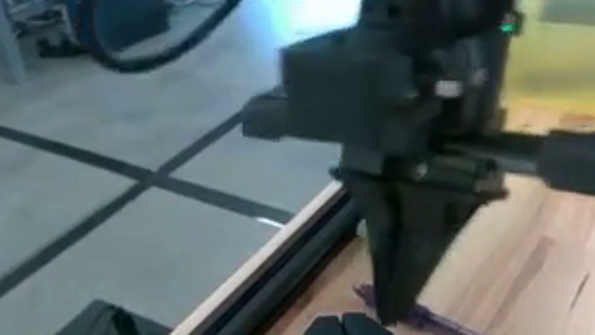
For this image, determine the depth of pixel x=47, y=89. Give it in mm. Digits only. 2969
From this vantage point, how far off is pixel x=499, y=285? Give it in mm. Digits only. 322
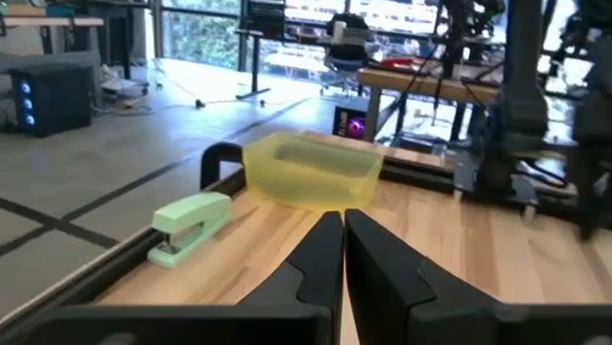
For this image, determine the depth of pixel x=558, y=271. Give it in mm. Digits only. 476
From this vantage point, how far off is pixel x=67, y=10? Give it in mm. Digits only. 3239
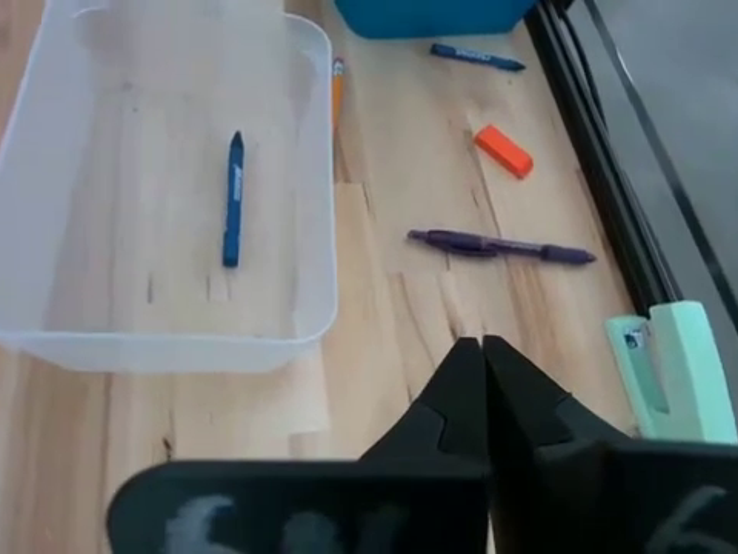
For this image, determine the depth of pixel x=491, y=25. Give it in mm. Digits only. 420
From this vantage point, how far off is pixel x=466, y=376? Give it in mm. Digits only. 82
